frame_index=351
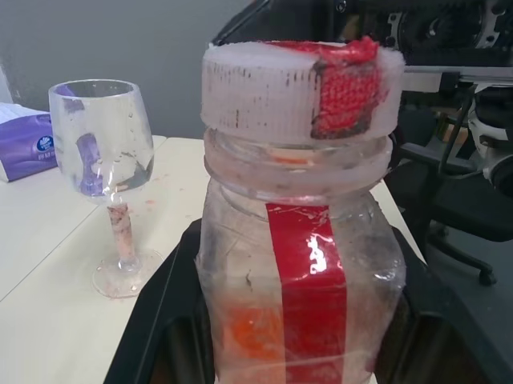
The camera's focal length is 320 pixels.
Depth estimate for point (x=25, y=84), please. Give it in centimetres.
~73.9 centimetres
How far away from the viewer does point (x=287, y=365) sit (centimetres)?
~6.4 centimetres
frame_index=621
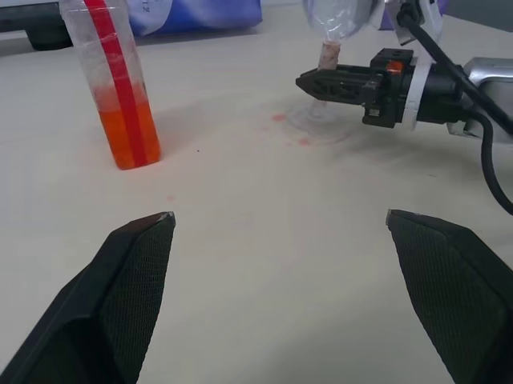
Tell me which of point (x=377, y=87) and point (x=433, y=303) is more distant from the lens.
point (x=377, y=87)
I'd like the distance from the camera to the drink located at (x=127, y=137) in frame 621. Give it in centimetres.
~26.1 centimetres
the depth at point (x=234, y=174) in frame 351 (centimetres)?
~6.2 centimetres
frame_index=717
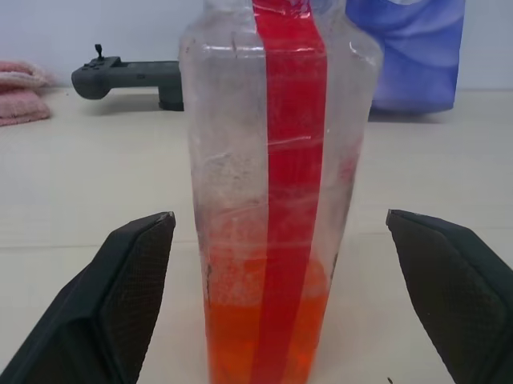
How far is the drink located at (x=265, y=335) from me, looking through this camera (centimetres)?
~10.2 centimetres
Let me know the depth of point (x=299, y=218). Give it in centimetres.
~8.1 centimetres
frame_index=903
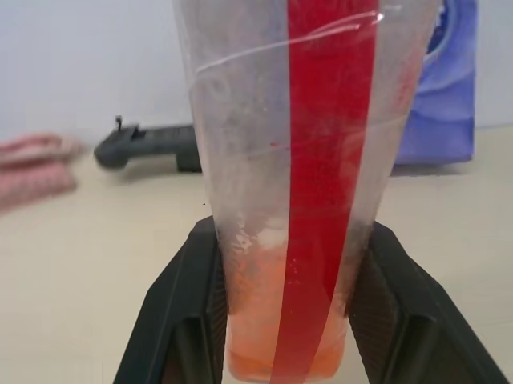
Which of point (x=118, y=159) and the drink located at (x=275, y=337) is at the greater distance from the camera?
point (x=118, y=159)
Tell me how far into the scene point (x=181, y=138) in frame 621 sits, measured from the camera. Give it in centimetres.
~32.7 centimetres
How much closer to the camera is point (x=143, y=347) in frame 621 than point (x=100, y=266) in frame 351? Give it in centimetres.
23.7 centimetres
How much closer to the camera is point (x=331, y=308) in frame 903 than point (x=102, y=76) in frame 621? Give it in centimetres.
14.7 centimetres
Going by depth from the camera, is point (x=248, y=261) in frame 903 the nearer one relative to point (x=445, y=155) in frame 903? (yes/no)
yes
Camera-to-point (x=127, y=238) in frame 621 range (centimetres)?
~7.5 centimetres
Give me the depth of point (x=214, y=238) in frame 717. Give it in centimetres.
~9.0 centimetres
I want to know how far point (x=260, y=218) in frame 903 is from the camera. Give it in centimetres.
~6.4 centimetres
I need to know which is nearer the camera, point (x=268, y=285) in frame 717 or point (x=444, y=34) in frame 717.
point (x=268, y=285) in frame 717
